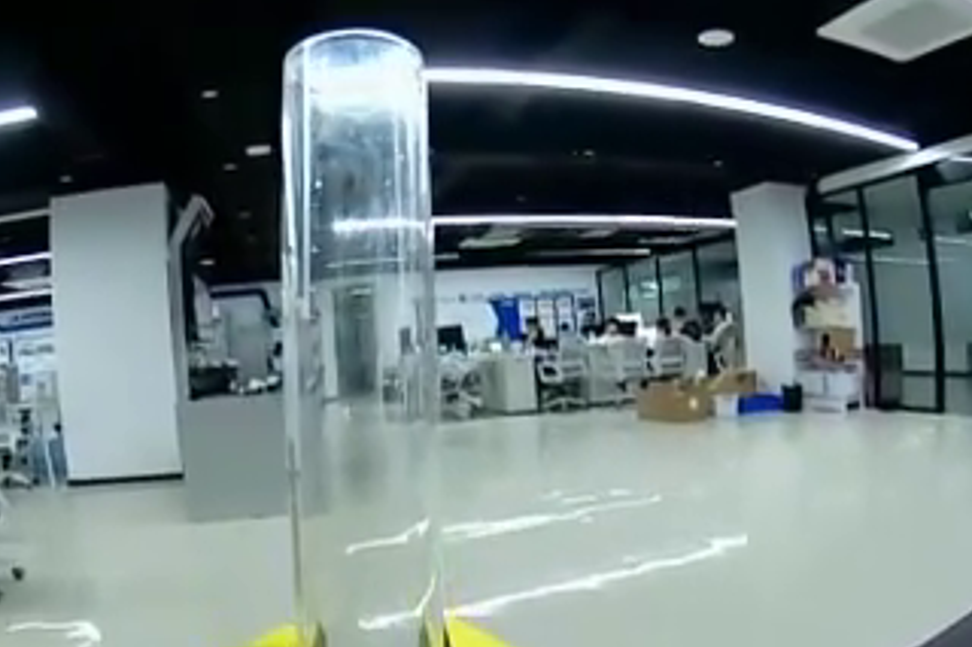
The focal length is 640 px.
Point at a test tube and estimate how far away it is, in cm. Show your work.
Pixel: (359, 356)
Endpoints: (293, 514), (433, 509)
Size in pixels = √((433 - 293)² + (514 - 509)²) = 140 px
True size ≈ 2.2 cm
Distance from the camera = focal length × true size / size in pixels = 640 × 2.2 / 140 = 10.1 cm
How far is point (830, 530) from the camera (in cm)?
248.9
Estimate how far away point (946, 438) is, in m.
3.368
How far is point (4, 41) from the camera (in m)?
2.688
